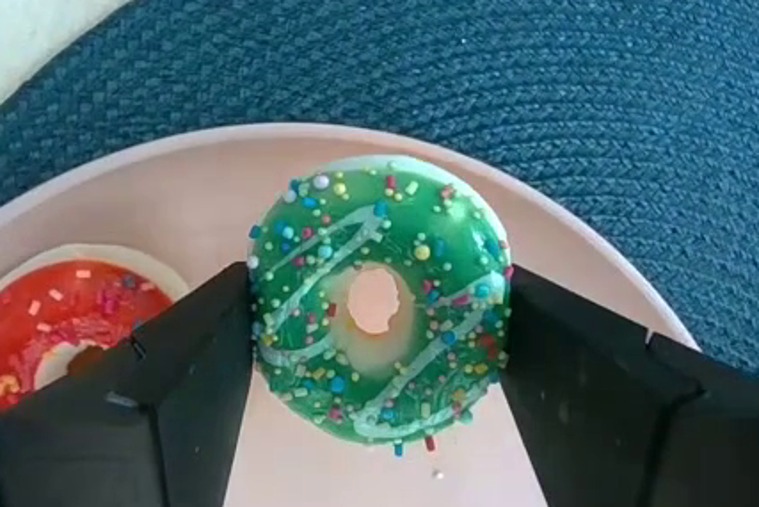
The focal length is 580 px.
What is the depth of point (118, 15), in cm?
13.9
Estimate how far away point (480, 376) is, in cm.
9.3
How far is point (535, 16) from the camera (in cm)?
15.3
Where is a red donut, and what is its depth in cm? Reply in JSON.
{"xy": [71, 301], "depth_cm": 10.7}
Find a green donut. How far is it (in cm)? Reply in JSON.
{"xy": [379, 212], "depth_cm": 9.2}
